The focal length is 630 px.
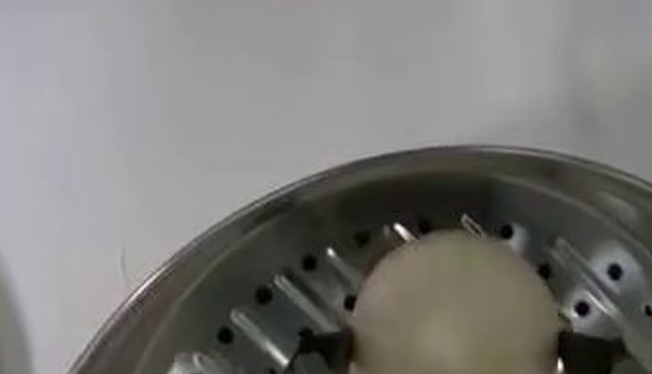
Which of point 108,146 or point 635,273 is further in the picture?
point 108,146

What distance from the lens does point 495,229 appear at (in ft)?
0.867

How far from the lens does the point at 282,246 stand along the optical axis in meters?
0.261

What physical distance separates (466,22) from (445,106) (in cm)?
5.8

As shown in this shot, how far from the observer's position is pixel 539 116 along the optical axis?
1.340 ft

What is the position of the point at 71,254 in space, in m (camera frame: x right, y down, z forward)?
(-0.154, 0.042, 0.415)

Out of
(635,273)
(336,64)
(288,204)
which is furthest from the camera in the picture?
(336,64)

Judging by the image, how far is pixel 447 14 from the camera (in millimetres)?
411

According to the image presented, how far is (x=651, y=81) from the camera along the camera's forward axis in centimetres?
40.7

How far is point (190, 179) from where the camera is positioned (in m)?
0.413

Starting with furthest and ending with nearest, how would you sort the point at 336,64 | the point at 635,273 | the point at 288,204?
the point at 336,64, the point at 635,273, the point at 288,204

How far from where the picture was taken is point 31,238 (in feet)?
1.365

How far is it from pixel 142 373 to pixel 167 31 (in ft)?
0.769

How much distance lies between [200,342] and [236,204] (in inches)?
6.19

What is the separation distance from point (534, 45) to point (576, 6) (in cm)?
4.1

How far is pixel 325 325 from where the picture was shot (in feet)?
0.862

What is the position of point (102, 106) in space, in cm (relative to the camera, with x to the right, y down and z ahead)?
(-13.5, -5.0, 41.5)

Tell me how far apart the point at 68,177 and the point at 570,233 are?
0.305 metres

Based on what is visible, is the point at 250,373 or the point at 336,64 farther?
the point at 336,64

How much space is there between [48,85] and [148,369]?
230 millimetres

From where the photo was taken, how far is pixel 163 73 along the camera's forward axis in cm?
41.5

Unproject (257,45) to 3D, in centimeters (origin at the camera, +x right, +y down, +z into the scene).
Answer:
(-4.1, -9.0, 41.3)

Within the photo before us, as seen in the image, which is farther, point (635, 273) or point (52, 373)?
point (52, 373)
